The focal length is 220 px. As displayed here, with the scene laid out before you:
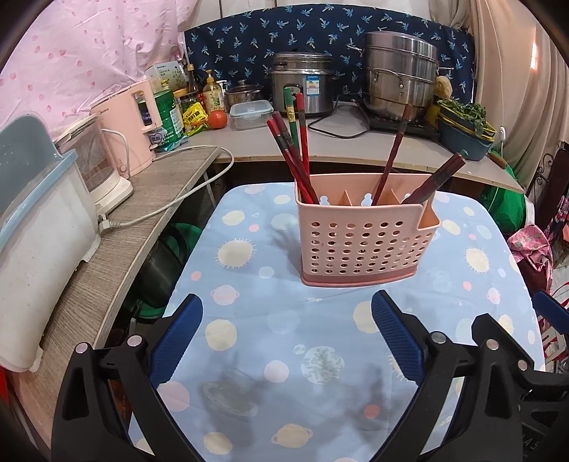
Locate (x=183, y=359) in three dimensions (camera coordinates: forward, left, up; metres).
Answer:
(0.232, 0.136, -0.172)

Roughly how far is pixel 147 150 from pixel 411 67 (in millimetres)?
822

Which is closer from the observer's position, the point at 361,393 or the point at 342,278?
the point at 361,393

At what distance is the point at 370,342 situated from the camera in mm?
235

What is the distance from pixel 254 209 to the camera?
439mm

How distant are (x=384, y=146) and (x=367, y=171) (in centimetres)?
10.9

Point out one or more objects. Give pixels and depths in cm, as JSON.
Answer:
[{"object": "stacked steel steamer", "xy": [400, 75], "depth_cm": 46.8}, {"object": "lidded container", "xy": [251, 114], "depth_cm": 63.4}, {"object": "pink kettle", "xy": [130, 121], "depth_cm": 40.9}, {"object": "blue planet-print cloth", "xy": [285, 320], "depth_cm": 27.1}, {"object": "rice cooker", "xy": [302, 85], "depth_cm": 62.6}, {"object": "pink perforated utensil holder", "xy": [366, 242], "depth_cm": 23.9}]

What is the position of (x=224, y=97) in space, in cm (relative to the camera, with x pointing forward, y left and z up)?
(81.8, 27.1, 59.1)

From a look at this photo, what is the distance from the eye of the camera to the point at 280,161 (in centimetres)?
53.4

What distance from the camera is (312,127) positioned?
2.082 feet

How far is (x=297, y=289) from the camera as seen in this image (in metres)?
0.303

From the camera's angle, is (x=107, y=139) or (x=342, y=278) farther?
(x=107, y=139)

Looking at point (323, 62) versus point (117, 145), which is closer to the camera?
point (117, 145)

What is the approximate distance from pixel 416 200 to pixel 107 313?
0.405 meters

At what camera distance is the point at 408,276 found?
291mm

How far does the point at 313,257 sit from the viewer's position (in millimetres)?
269

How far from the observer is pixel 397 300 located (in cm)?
26.8
